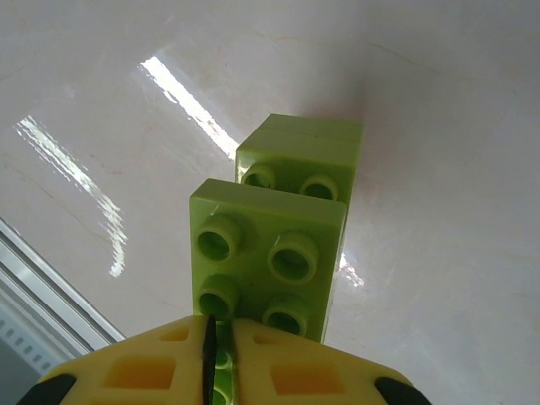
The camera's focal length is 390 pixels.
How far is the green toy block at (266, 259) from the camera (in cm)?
8.3
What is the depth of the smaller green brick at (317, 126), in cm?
13.0
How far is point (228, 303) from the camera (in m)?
0.086
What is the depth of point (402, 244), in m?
0.182
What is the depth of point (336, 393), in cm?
6.2
